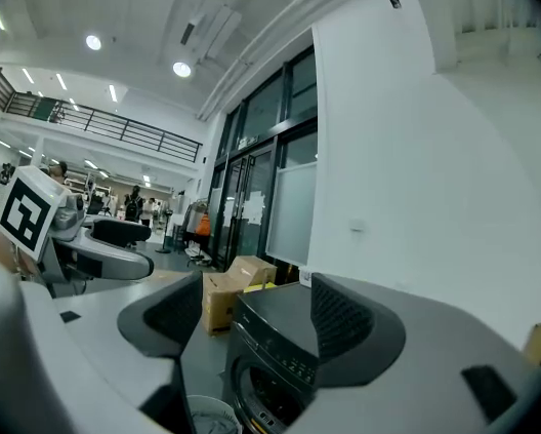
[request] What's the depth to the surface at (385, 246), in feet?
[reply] 3.0 ft
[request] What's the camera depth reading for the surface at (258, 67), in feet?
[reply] 8.4 ft
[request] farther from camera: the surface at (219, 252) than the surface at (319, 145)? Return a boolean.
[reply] True
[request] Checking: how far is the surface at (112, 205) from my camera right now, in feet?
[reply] 13.0 ft
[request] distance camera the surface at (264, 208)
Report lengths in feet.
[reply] 7.3 ft
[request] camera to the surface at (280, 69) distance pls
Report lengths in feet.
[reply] 8.2 ft
